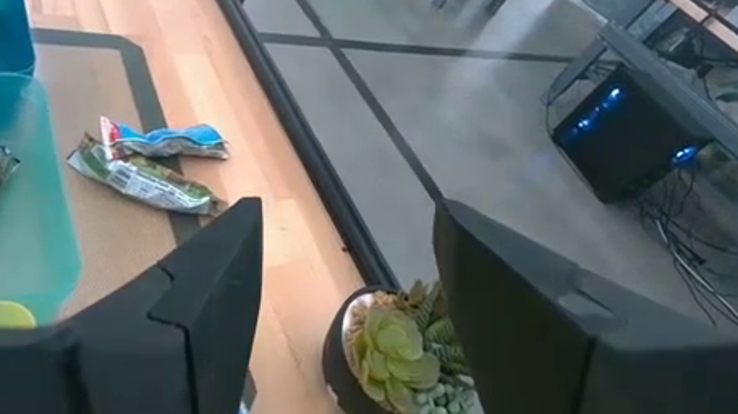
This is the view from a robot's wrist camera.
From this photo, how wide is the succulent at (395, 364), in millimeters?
Roughly 64 millimeters.
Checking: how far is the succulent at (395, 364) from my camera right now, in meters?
Roughly 0.347 meters.
